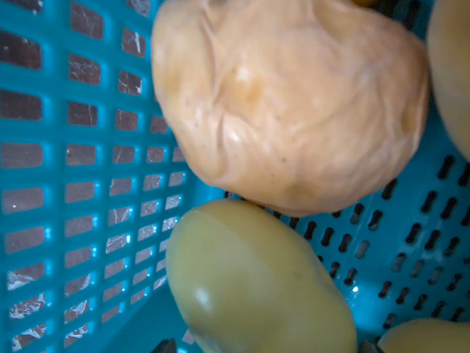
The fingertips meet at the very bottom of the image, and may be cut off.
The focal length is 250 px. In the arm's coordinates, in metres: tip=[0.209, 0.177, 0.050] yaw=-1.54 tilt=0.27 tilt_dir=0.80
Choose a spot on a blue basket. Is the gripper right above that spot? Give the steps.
Blue basket: pixel (60, 184)
Going straight down, the gripper lands at: (266, 351)
Offset right in the image ~ -0.052 m
Offset up in the image ~ 0.063 m
Image right, in the arm's axes = (cos(yaw), sin(yaw)) = (cos(-1.54), sin(-1.54)) = (0.031, -1.000)
Image up, in the arm's axes = (-sin(yaw), cos(yaw)) = (1.000, 0.031)
Move = offset right * image right + offset up * image up = -0.052 * (0.031, -1.000) + 0.063 * (1.000, 0.031) = (0.061, 0.054) m
Goal = tip + move = (0.209, 0.177) + (0.061, 0.054) = (0.270, 0.231) m
Length of the move = sqrt(0.061**2 + 0.054**2) = 0.081 m
Lined up (within 0.02 m)? 0.081 >= 0.02, so no
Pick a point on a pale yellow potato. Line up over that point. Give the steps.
Pale yellow potato: pixel (262, 304)
Going straight down, the gripper lands at: (266, 351)
Offset right in the image ~ 0.001 m
Offset up in the image ~ 0.025 m
Image right, in the arm's axes = (cos(yaw), sin(yaw)) = (cos(-1.54), sin(-1.54)) = (0.031, -1.000)
Image up, in the arm's axes = (-sin(yaw), cos(yaw)) = (1.000, 0.031)
Move = offset right * image right + offset up * image up = 0.001 * (0.031, -1.000) + 0.025 * (1.000, 0.031) = (0.025, 0.000) m
Goal = tip + move = (0.209, 0.177) + (0.025, 0.000) = (0.234, 0.177) m
Length of the move = sqrt(0.025**2 + 0.000**2) = 0.025 m
Already lined up (within 0.02 m)? 0.025 >= 0.02, so no
